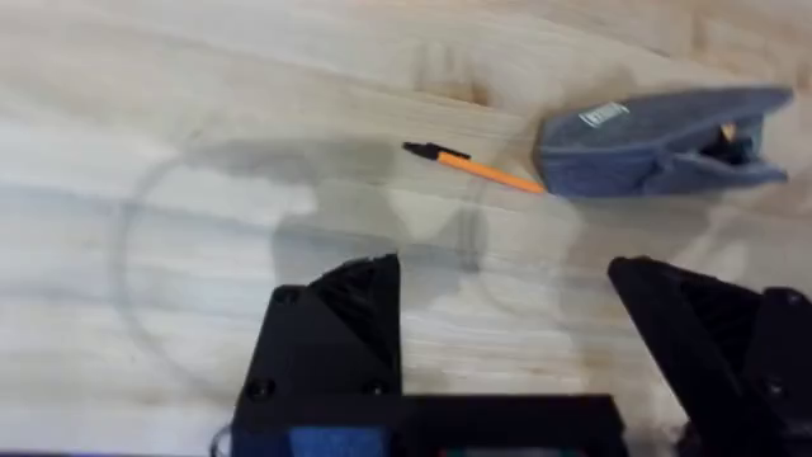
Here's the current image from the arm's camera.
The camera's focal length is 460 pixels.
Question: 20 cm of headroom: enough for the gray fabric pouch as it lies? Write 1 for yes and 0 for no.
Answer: 1

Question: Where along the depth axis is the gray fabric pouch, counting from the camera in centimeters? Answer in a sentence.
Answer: The distance between the lens and the gray fabric pouch is 39.7 cm.

